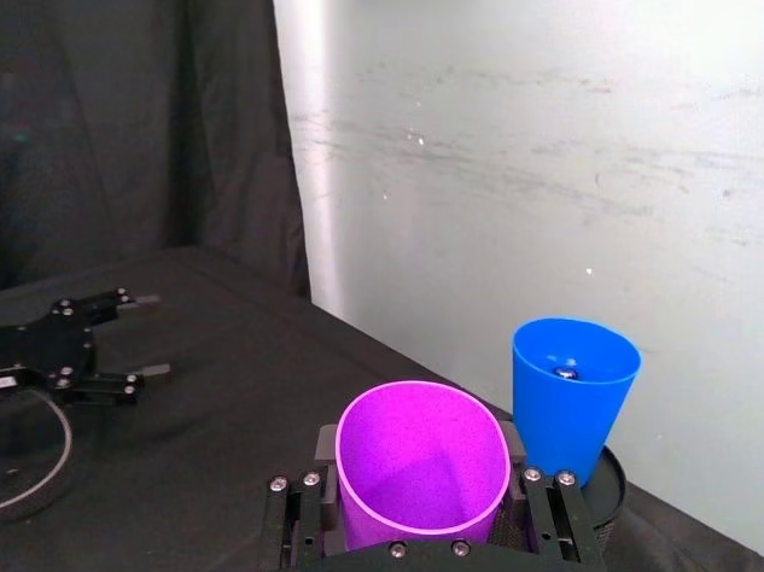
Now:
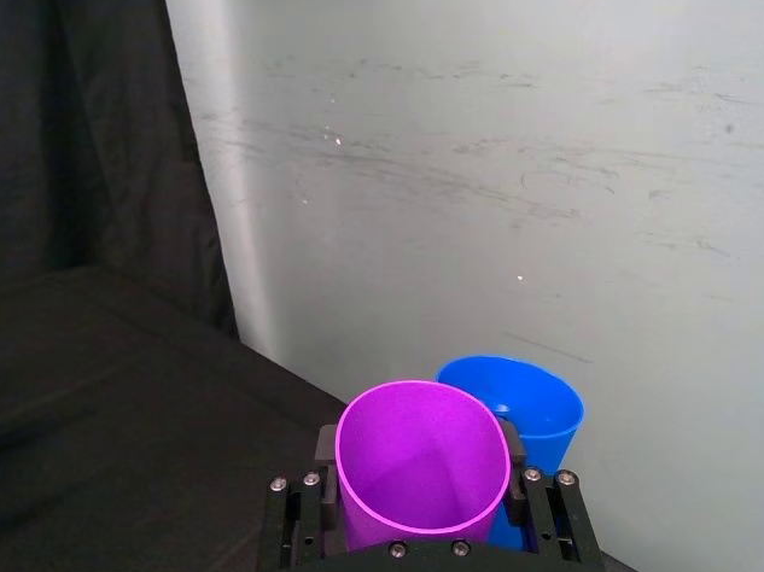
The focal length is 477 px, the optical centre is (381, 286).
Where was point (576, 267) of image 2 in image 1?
[646, 262]
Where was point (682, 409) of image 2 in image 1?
[748, 403]
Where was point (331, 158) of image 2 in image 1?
[412, 157]
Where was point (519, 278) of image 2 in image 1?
[588, 271]
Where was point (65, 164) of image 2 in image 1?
[182, 156]
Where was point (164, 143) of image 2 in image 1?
[263, 140]
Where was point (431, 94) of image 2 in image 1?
[513, 99]
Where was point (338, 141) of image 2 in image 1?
[421, 141]
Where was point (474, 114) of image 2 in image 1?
[554, 117]
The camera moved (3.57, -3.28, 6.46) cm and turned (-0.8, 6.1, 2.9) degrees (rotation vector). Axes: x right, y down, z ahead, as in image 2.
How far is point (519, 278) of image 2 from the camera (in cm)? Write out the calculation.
Match in image 1: (588, 271)
Lens distortion: small
Corrected for the turn = (588, 271) rotated by (0.8, -6.1, -2.9) degrees = (529, 256)
Shift in y = 256 − 278 = -22 px
Pixels from centre = 256 − 286 = -30 px
Depth = (focal length × move down − pixels from centre × move ahead) / shift = (477 × (-3.28) − (-30) × 6.46) / (-22) = (-1564.56 − (-193.8)) / (-22) = -1370.76 / (-22) = 62.3 cm
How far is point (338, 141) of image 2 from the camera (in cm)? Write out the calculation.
Match in image 1: (421, 141)
Lens distortion: small
Corrected for the turn = (421, 141) rotated by (0.8, -6.1, -2.9) degrees = (363, 133)
Shift in x = 363 − 338 = 25 px
Pixels from centre = 363 − 381 = -18 px
Depth = (focal length × move right − pixels from centre × move ahead) / shift = (477 × 3.57 − (-18) × 6.46) / 25 = (1702.89 − (-116.28)) / 25 = 1819.17 / 25 = 72.8 cm
